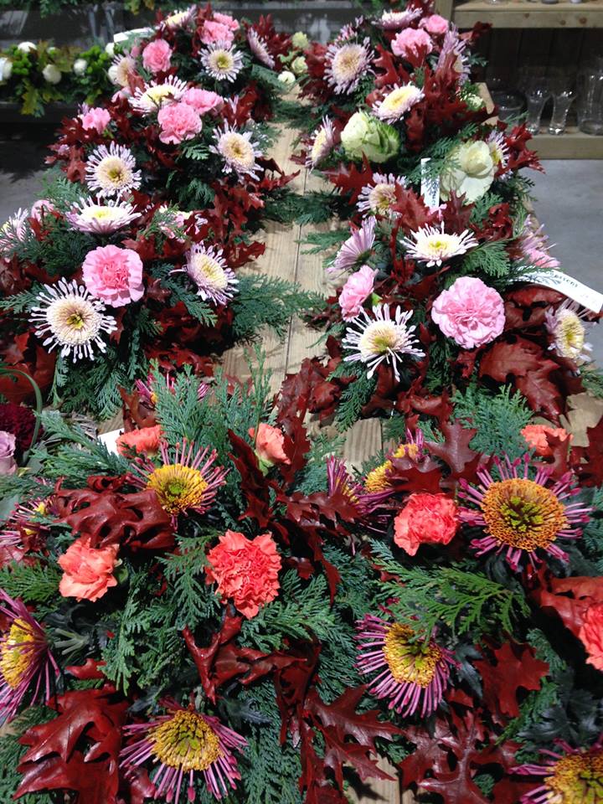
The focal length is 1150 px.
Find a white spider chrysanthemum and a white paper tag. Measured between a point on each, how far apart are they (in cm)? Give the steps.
White spider chrysanthemum: pixel (71, 320), depth ≈ 114.0 cm
White paper tag: pixel (430, 188), depth ≈ 127.3 cm
Offset in the image plane ≈ 40.1 cm
Depth offset = 127.3 - 114.0 = 13.3 cm
Distance = √(offset in the image plane² + depth offset²) = √(40.1² + 13.3²) = 42.2 cm
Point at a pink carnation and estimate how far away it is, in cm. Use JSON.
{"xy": [470, 312], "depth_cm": 106.5}
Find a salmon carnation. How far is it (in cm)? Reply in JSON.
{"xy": [245, 570], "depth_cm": 83.0}
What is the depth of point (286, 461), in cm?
88.2
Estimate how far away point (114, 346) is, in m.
1.17
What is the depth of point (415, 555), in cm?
86.9
